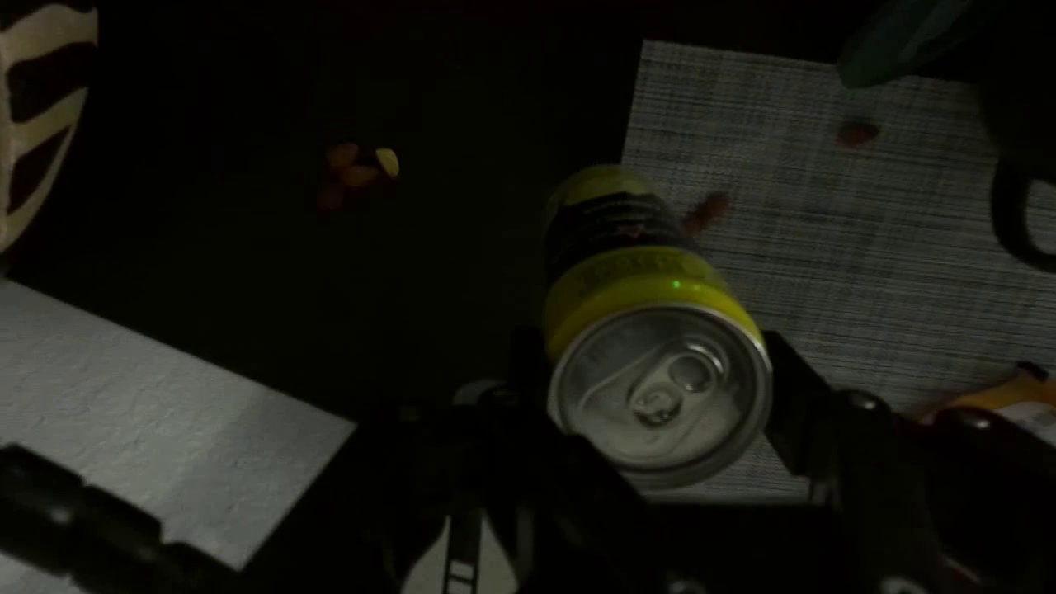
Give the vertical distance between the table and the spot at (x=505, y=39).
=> Approx. 0.0 centimeters.
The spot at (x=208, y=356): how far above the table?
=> Approx. 0.0 centimeters.
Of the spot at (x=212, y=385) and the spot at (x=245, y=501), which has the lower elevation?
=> The spot at (x=212, y=385).
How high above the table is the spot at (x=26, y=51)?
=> Approx. 14.5 centimeters.
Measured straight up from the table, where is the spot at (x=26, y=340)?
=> Approx. 3.3 centimeters.
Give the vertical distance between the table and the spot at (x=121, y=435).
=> Approx. 7.0 centimeters.
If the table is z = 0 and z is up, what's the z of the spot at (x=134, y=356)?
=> Approx. 1.8 centimeters.
